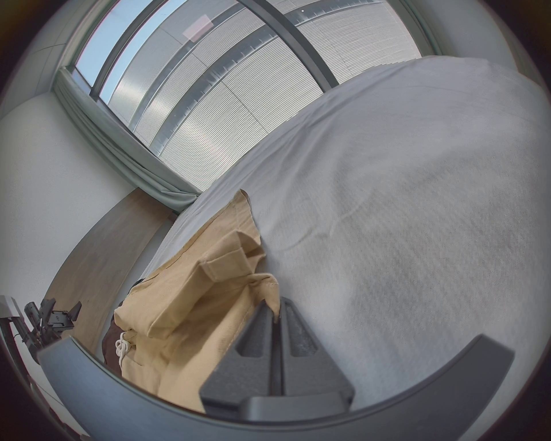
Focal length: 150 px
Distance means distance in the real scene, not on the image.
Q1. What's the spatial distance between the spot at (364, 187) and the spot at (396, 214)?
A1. about 3cm

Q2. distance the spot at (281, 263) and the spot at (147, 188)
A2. about 138cm

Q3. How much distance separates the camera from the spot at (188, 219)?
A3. about 63cm

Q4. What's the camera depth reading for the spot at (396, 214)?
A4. about 6cm

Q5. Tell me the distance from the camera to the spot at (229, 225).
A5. about 20cm

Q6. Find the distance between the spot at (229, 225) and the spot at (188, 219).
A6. about 55cm

